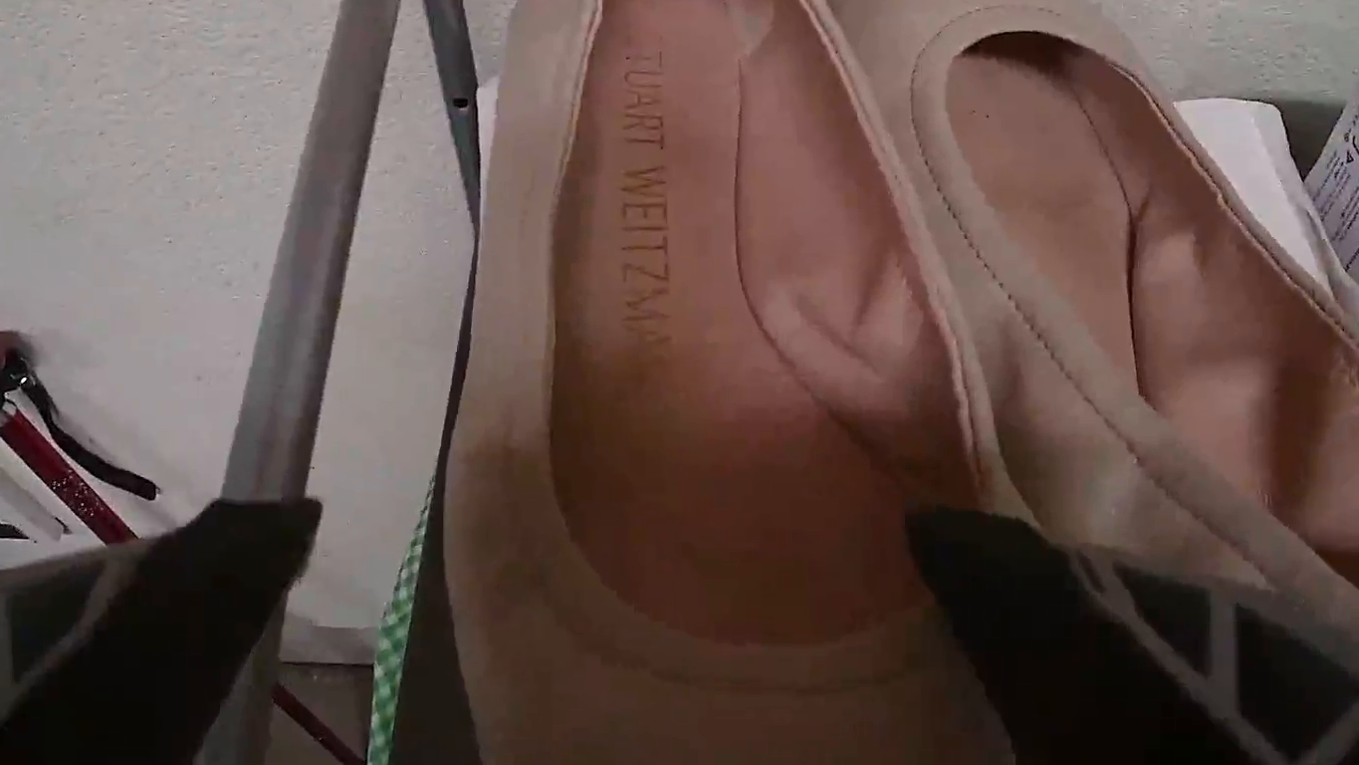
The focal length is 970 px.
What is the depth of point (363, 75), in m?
0.205
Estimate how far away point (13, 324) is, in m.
0.528
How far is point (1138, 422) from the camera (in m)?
0.139
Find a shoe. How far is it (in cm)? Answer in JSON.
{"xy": [684, 288], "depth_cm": 19.1}
